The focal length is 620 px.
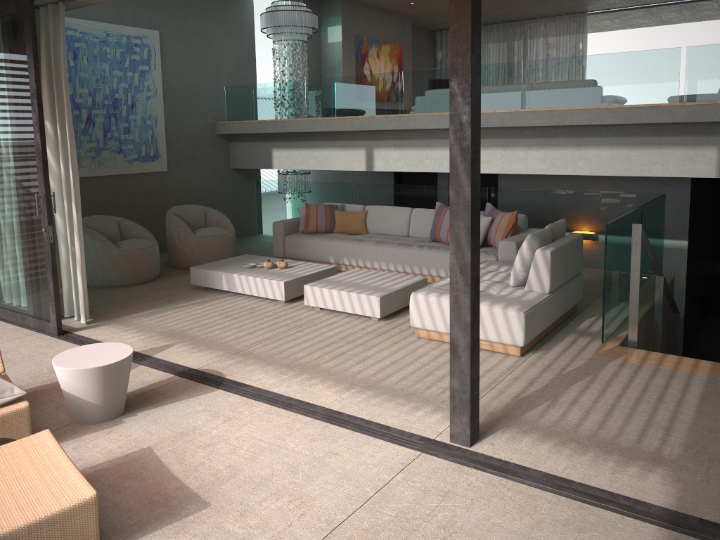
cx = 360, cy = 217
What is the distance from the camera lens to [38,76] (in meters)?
5.23

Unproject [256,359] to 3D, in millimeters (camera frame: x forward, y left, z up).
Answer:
(4831, 801, -1103)

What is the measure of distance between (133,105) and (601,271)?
6.68 m

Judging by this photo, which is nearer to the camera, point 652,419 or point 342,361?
point 652,419

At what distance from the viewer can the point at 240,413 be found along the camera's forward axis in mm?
3948

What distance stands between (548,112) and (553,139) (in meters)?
0.43

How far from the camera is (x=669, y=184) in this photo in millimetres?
8164

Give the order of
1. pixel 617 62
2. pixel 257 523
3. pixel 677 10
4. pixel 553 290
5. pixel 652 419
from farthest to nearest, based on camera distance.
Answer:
pixel 677 10 > pixel 617 62 > pixel 553 290 > pixel 652 419 > pixel 257 523

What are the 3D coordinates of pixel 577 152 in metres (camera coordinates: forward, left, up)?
(7.16, -2.51, 0.75)

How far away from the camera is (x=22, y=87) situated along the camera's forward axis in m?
5.38

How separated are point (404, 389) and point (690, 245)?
234 inches

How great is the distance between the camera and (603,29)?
16.2 metres

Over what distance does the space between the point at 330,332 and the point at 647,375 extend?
254 centimetres

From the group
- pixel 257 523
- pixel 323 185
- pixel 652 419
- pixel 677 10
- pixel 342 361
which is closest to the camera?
pixel 257 523

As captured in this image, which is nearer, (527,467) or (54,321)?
(527,467)

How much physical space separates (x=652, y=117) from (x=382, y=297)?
3.39 meters

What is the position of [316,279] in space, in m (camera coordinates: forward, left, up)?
(6.74, 0.48, -0.67)

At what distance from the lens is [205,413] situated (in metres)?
3.95

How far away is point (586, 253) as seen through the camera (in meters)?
7.75

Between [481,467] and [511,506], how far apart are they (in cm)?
32

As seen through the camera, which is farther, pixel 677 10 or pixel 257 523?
pixel 677 10

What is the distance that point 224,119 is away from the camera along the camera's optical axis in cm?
1028

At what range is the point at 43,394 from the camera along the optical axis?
169 inches
